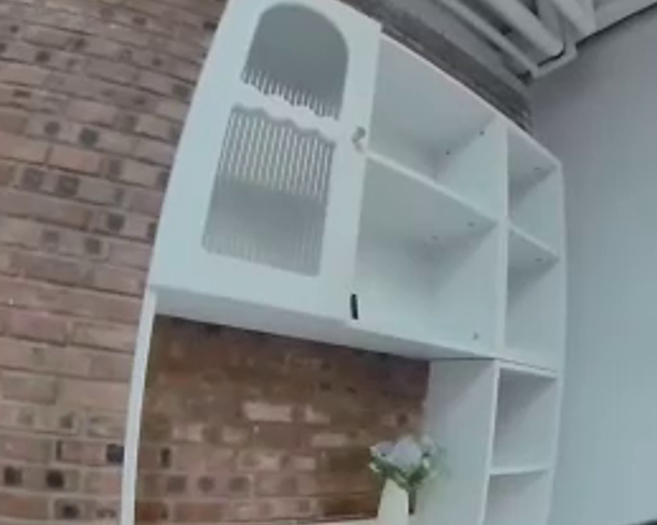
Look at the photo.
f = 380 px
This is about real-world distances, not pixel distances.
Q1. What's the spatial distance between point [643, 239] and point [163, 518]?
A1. ~155.1 cm.

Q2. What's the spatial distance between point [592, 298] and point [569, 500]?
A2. ~69.2 cm.

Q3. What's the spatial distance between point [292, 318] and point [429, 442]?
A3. ~44.2 cm.

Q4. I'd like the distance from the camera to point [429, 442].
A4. ~76.2 cm.

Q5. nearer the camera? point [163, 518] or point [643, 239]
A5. Point [163, 518].

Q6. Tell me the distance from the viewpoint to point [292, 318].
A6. ~61.4 cm.

